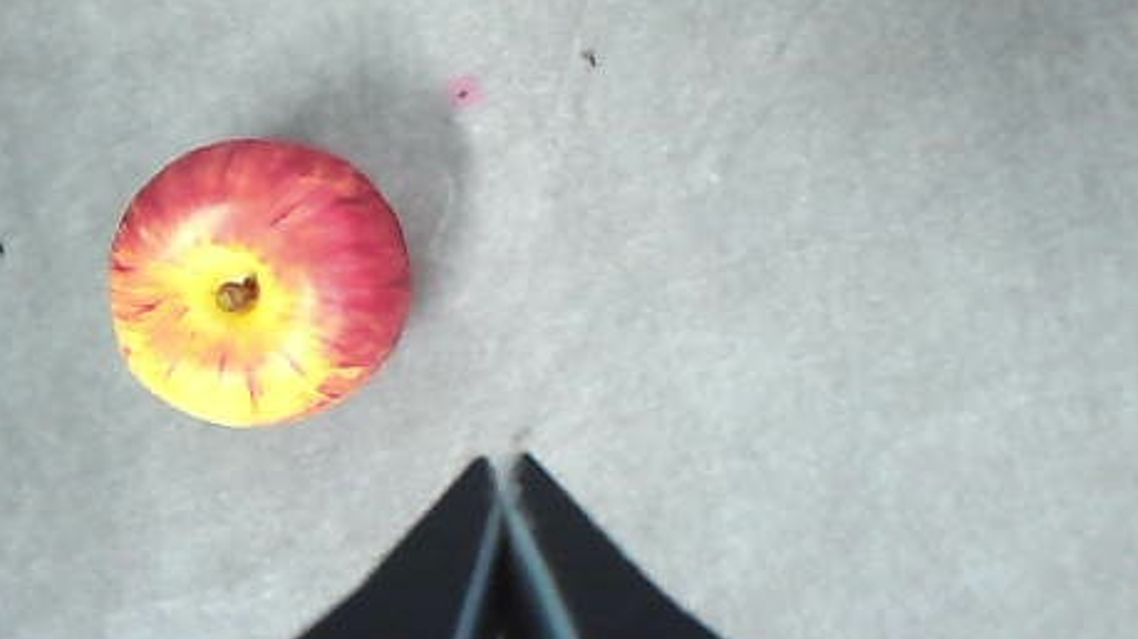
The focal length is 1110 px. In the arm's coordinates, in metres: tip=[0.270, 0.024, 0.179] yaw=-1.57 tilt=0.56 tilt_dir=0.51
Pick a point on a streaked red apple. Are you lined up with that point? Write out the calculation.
Streaked red apple: at (259, 283)
Spot straight below the gripper: (692, 437)
Gap right in the picture ≈ -0.096 m
Gap up in the picture ≈ 0.037 m
Picture right, in the arm's axes = (cos(yaw), sin(yaw)) = (cos(-1.57), sin(-1.57)) = (0.001, -1.000)
Picture up, in the arm's axes = (-sin(yaw), cos(yaw)) = (1.000, 0.001)
Move = gap right · picture right + gap up · picture up = -0.096 · (0.001, -1.000) + 0.037 · (1.000, 0.001) = (0.037, 0.096) m
Goal = tip + move = (0.270, 0.024) + (0.037, 0.096) = (0.307, 0.120) m
Length of the move = √(0.037² + 0.096²) = 0.103 m
Lined up (within 0.02 m)? 0.103 ≥ 0.02, so no
